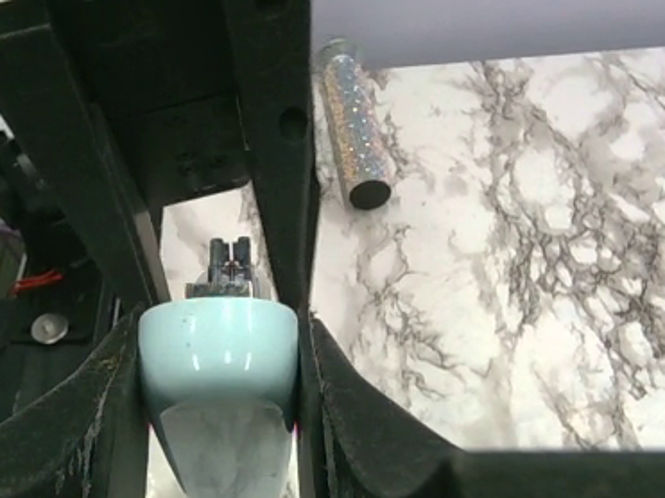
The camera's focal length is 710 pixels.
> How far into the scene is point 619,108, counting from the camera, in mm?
approximately 743 mm
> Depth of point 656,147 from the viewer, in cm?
approximately 70.1 cm
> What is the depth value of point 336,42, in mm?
approximately 742 mm
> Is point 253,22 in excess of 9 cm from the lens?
yes
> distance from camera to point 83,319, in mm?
approximately 551 mm
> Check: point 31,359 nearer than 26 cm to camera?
no
